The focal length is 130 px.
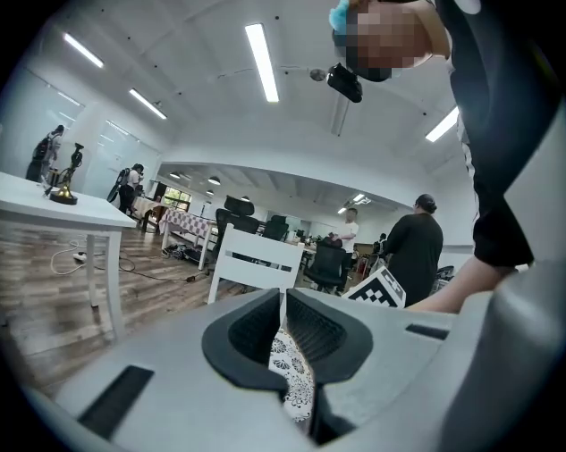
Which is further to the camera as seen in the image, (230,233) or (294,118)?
(294,118)

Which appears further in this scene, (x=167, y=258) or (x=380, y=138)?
(x=380, y=138)

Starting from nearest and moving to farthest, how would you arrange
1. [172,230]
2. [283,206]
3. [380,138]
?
[172,230]
[380,138]
[283,206]

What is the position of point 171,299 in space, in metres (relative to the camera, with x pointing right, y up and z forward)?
(-1.030, -0.684, 0.936)

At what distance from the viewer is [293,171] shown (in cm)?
280.4

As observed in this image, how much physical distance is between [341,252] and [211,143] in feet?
13.827

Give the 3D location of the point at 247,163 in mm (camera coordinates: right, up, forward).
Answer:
(-852, 1483, 2974)

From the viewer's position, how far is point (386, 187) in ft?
8.140

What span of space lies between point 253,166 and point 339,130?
84.01 inches

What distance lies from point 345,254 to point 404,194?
6.912 feet

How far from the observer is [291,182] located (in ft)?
15.173

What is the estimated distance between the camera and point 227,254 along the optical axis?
0.570 m

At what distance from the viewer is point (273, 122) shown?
2.914 metres

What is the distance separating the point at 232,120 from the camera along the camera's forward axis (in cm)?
309.7

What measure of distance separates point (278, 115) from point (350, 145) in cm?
189.4

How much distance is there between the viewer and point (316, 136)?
2.752 m

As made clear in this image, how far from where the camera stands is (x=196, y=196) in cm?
521.3
